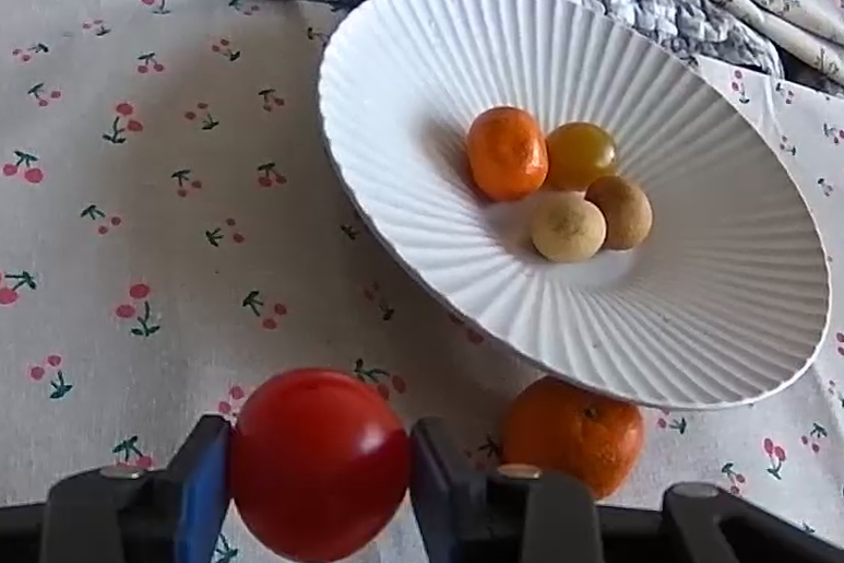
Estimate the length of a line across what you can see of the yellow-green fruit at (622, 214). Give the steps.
Physical size ~ 2.9 cm
Endpoints: (608, 175), (635, 246)
Size in the image = sqrt((635 - 608)**2 + (246 - 175)**2) = 76 px
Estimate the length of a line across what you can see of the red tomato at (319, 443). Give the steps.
Physical size ~ 3.6 cm
Endpoints: (319, 370), (319, 562)
Size in the image = 562 - 370 = 192 px
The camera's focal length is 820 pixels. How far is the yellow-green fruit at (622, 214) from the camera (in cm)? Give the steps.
Distance = focal length * physical size / size in the image = 820 * 2.9 / 76 = 31.3 cm
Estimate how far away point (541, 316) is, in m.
0.25
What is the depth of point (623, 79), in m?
0.35
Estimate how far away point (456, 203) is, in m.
0.29
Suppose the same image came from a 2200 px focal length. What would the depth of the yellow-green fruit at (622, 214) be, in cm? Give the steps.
Distance = focal length * physical size / size in the image = 2200 * 2.9 / 76 = 83.9 cm
